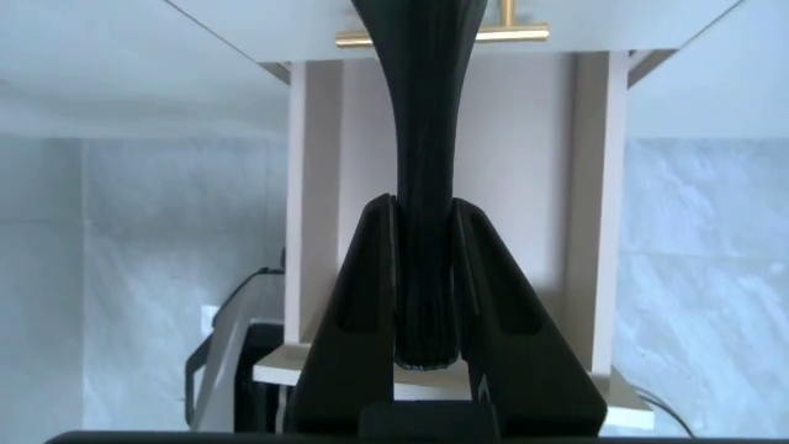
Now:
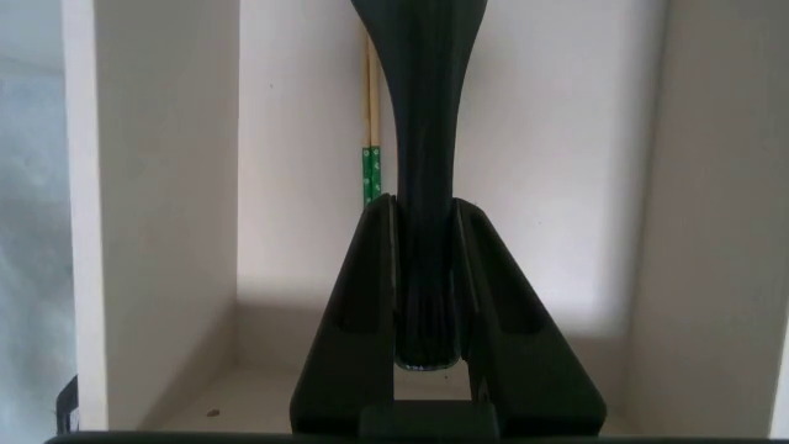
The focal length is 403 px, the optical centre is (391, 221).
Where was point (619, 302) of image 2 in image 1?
[561, 271]
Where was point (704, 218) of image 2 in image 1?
[587, 220]
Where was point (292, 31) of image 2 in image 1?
[373, 123]
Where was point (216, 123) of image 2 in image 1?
[334, 175]
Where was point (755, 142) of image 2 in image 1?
[597, 184]
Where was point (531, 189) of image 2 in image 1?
[509, 207]
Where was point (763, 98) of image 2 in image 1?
[599, 165]
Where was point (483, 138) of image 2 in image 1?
[481, 179]
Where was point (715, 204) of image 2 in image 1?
[589, 212]
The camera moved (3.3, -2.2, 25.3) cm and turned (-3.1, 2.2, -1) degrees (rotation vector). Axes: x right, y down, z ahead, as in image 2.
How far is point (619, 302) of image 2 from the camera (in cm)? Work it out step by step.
In image 1: (561, 271)
Lens distortion: small
Corrected for the turn = (561, 271) rotated by (3.1, -2.2, 1) degrees = (542, 251)
Shift in x = 542 - 619 = -77 px
Pixels from centre = 542 - 391 = 151 px
Depth = (focal length * move right - pixels from centre * move ahead) / shift = (403 * 3.3 - 151 * 25.3) / (-77) = (1329.9 - 3820.3) / (-77) = -2490.4 / (-77) = 32.3 cm
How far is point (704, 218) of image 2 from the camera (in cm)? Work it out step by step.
In image 1: (587, 220)
Lens distortion: small
Corrected for the turn = (587, 220) rotated by (3.1, -2.2, 1) degrees = (569, 202)
Shift in x = 569 - 704 = -135 px
Pixels from centre = 569 - 391 = 178 px
Depth = (focal length * move right - pixels from centre * move ahead) / shift = (403 * 3.3 - 178 * 25.3) / (-135) = (1329.9 - 4503.4) / (-135) = -3173.5 / (-135) = 23.5 cm
